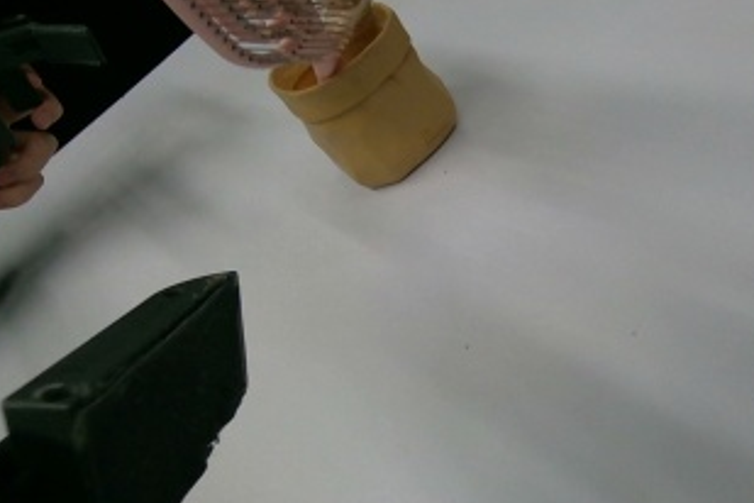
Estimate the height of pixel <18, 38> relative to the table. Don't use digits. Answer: Thirteen centimetres
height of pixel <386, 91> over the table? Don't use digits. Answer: Five centimetres
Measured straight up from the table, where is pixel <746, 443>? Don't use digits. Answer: Zero centimetres
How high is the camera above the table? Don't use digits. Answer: Twenty centimetres
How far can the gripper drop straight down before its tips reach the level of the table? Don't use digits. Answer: Eleven centimetres
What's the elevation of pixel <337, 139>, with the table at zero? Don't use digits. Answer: Four centimetres
